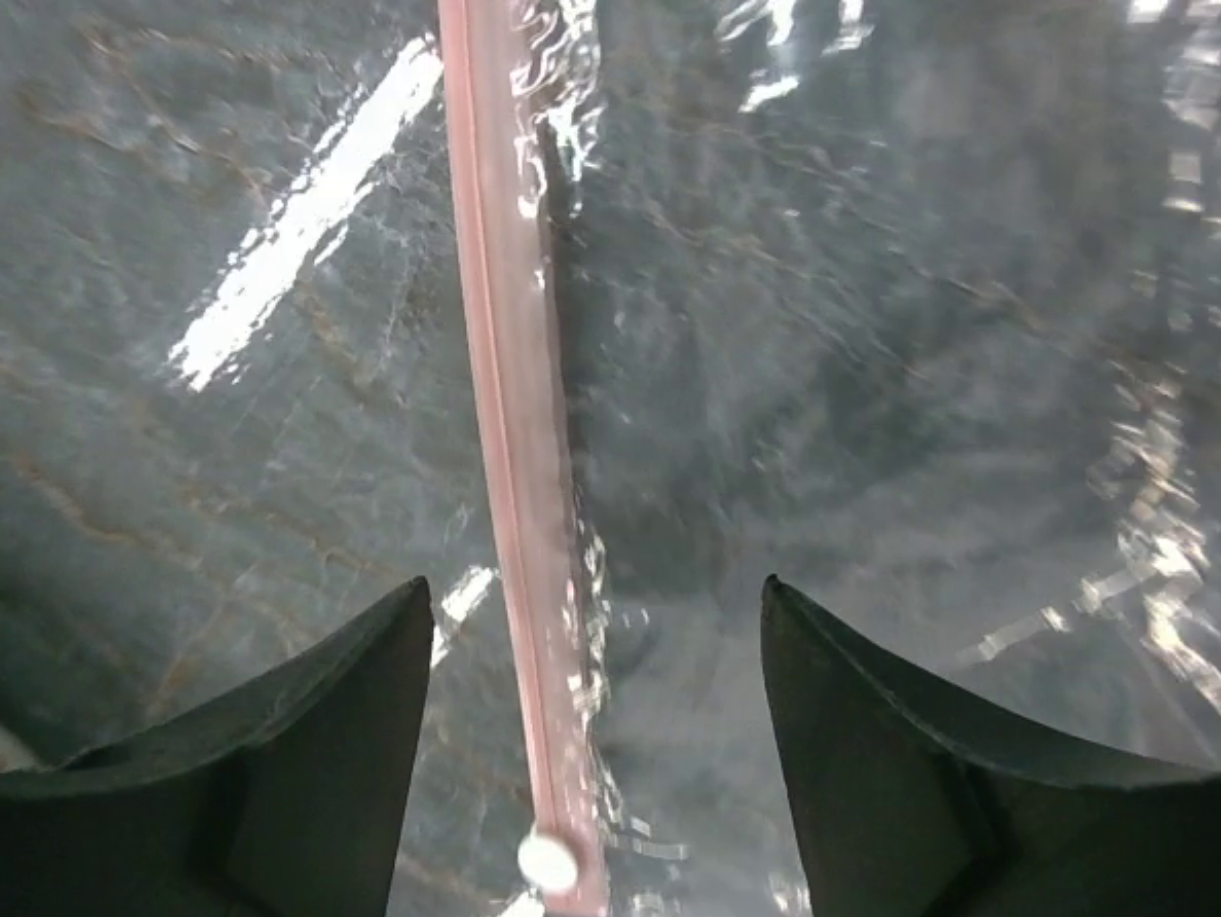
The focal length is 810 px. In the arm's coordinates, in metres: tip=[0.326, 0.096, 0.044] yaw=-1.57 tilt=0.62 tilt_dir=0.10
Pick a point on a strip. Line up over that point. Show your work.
Strip: pixel (510, 473)
Where the gripper would land: (605, 556)
Offset right in the picture ≈ -0.020 m
Offset up in the picture ≈ 0.019 m
Picture right, in the arm's axes = (cos(yaw), sin(yaw)) = (cos(-1.57), sin(-1.57)) = (0.001, -1.000)
Picture up, in the arm's axes = (-sin(yaw), cos(yaw)) = (1.000, 0.001)
Move = offset right · picture right + offset up · picture up = -0.020 · (0.001, -1.000) + 0.019 · (1.000, 0.001) = (0.019, 0.020) m
Target = tip + move = (0.326, 0.096) + (0.019, 0.020) = (0.345, 0.116) m
Length of the move = √(0.019² + 0.020²) = 0.028 m
Lined up already (within 0.02 m)? 0.028 ≥ 0.02, so no
